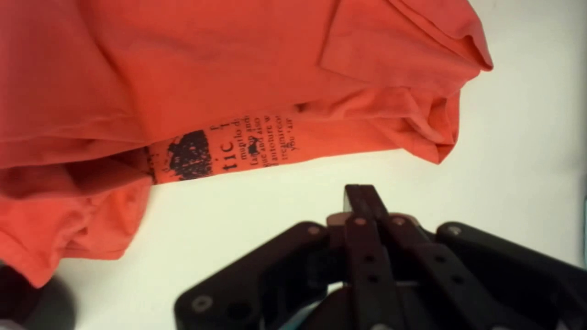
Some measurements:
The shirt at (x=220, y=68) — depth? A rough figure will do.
0.24 meters
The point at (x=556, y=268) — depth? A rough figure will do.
0.10 meters
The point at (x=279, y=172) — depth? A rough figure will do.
0.31 meters
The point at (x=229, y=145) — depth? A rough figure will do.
0.28 meters
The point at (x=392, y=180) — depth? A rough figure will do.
0.32 meters
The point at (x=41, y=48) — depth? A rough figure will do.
0.19 meters
